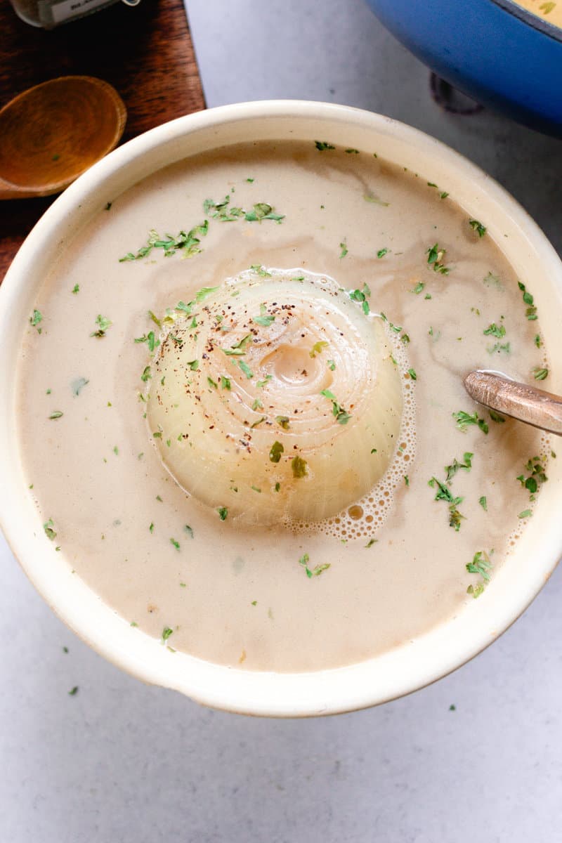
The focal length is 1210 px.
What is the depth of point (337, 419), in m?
0.369
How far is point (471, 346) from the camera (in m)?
0.392
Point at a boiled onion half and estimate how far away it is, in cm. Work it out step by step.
Location: (275, 395)
Edge pixels: (197, 294), (354, 499)
Span in pixels = sqrt((354 - 197)^2 + (499 - 294)^2) = 258 px
Physical span ≈ 8.0 cm
Distance from the camera = focal length * physical span / span in pixels = 1210 * 8.0 / 258 = 37.5 cm
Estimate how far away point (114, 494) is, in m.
0.385
